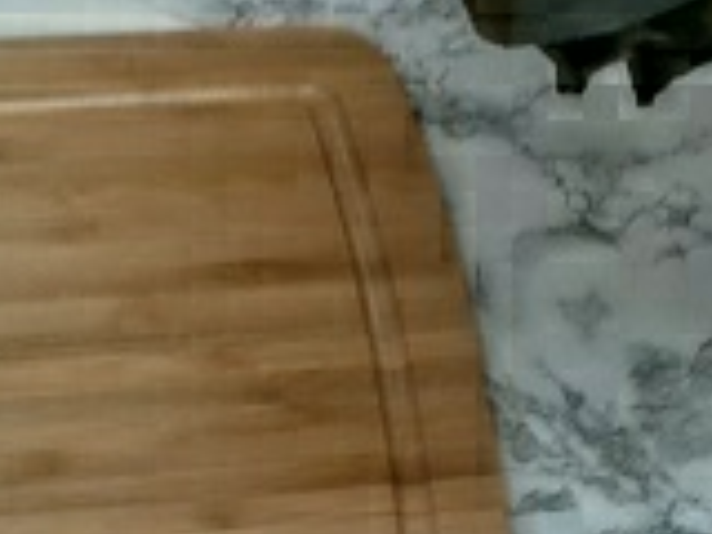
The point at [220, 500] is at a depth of 12.3 inches.
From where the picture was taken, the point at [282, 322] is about 13.0 inches away.
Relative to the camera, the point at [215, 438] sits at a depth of 12.5 inches.
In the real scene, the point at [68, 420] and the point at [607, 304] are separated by 5.5 inches, point to point.
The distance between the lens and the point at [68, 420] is 12.5 inches.
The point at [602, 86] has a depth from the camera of 14.8 inches.
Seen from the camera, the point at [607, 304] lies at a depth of 13.9 inches.
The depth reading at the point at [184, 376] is 12.7 inches.
